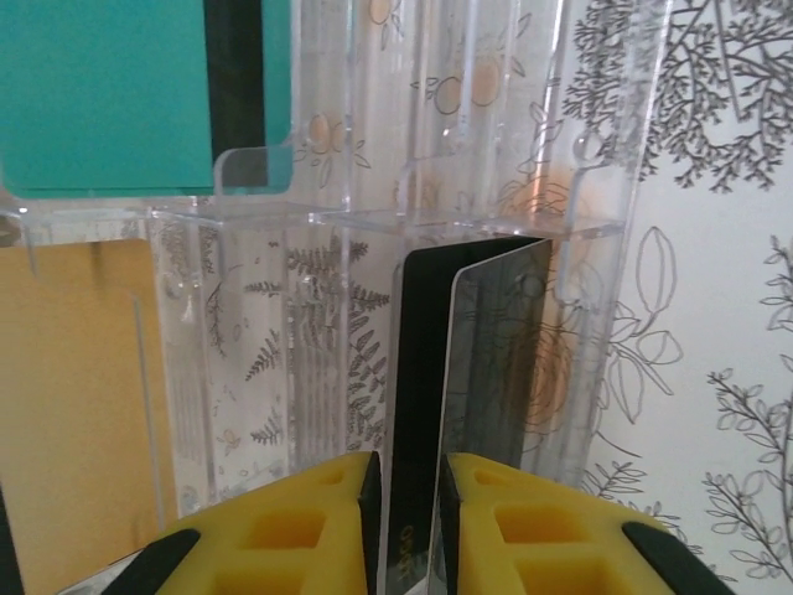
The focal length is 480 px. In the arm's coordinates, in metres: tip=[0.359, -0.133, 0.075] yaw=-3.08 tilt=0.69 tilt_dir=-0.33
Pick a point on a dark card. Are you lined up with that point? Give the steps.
Dark card: pixel (421, 360)
Going straight down, the gripper lands at: (430, 459)
Error right in the image ≈ -0.002 m
Error up in the image ≈ 0.022 m
Image right, in the arm's axes = (cos(yaw), sin(yaw)) = (cos(-3.08), sin(-3.08)) = (-0.998, -0.062)
Image up, in the arm's axes = (-sin(yaw), cos(yaw)) = (0.062, -0.998)
Move = error right · image right + error up · image up = -0.002 · (-0.998, -0.062) + 0.022 · (0.062, -0.998) = (0.003, -0.022) m
Target = tip + move = (0.359, -0.133) + (0.003, -0.022) = (0.362, -0.155) m
Distance to move = √(0.003² + (-0.022)²) = 0.022 m
Lined up (within 0.02 m)? 0.022 ≥ 0.02, so no
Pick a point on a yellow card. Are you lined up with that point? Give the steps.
Yellow card: pixel (74, 373)
Going straight down, the gripper lands at: (430, 459)
Error right in the image ≈ -0.070 m
Error up in the image ≈ 0.015 m
Image right, in the arm's axes = (cos(yaw), sin(yaw)) = (cos(-3.08), sin(-3.08)) = (-0.998, -0.062)
Image up, in the arm's axes = (-sin(yaw), cos(yaw)) = (0.062, -0.998)
Move = error right · image right + error up · image up = -0.070 · (-0.998, -0.062) + 0.015 · (0.062, -0.998) = (0.071, -0.011) m
Target = tip + move = (0.359, -0.133) + (0.071, -0.011) = (0.430, -0.144) m
Distance to move = √(0.071² + (-0.011)²) = 0.072 m
Lined up (within 0.02 m)? 0.072 ≥ 0.02, so no
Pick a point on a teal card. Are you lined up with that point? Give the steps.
Teal card: pixel (112, 87)
Going straight down, the gripper lands at: (430, 459)
Error right in the image ≈ -0.044 m
Error up in the image ≈ 0.073 m
Image right, in the arm's axes = (cos(yaw), sin(yaw)) = (cos(-3.08), sin(-3.08)) = (-0.998, -0.062)
Image up, in the arm's axes = (-sin(yaw), cos(yaw)) = (0.062, -0.998)
Move = error right · image right + error up · image up = -0.044 · (-0.998, -0.062) + 0.073 · (0.062, -0.998) = (0.048, -0.070) m
Target = tip + move = (0.359, -0.133) + (0.048, -0.070) = (0.407, -0.203) m
Distance to move = √(0.048² + (-0.070)²) = 0.085 m
Lined up (within 0.02 m)? 0.085 ≥ 0.02, so no
